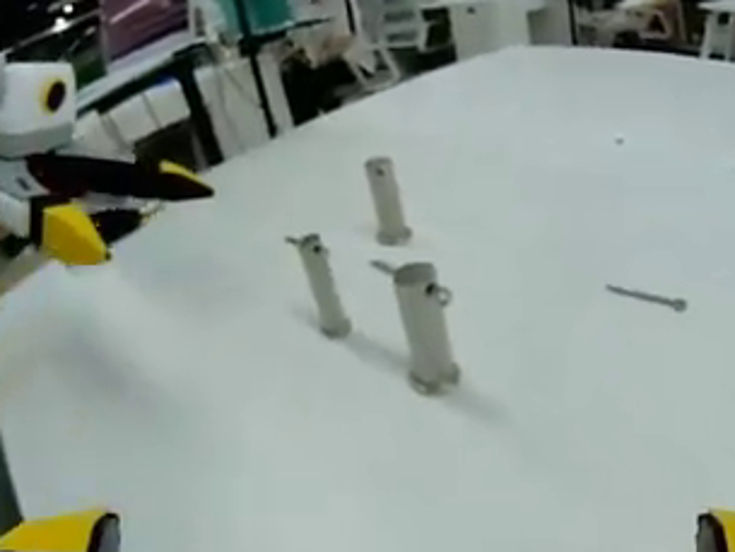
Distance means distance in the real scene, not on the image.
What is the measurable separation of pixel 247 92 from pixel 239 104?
0.202 ft

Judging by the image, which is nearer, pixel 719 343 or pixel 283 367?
pixel 719 343

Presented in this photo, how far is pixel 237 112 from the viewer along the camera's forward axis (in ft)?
6.803

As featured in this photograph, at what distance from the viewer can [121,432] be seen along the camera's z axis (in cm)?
27.1

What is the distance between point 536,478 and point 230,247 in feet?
1.126

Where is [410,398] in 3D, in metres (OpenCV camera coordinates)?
(0.021, 0.061, 0.249)

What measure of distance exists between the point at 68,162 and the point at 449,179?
0.330 m

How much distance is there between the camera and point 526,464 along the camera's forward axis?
199 millimetres

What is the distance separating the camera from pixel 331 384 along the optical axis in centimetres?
27.0

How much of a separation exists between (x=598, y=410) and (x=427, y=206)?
25.6 cm

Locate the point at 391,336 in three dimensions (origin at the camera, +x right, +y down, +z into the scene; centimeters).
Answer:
(1.4, 3.5, 29.4)

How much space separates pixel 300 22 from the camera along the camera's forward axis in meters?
1.851

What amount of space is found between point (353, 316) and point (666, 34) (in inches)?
177.36

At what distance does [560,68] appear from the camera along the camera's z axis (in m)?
0.813

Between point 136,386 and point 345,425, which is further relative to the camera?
point 136,386

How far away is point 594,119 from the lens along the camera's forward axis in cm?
54.9

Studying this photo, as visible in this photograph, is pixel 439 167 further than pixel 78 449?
Yes

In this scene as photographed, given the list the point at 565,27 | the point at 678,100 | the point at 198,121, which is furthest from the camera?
the point at 565,27

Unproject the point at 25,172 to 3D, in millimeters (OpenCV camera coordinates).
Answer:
(-220, -68, 271)

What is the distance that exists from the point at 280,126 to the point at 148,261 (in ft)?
6.408

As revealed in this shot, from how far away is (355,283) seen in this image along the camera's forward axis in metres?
0.351

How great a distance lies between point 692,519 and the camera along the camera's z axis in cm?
15.2

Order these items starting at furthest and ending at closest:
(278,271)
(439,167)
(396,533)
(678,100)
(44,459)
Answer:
(678,100) → (439,167) → (278,271) → (44,459) → (396,533)
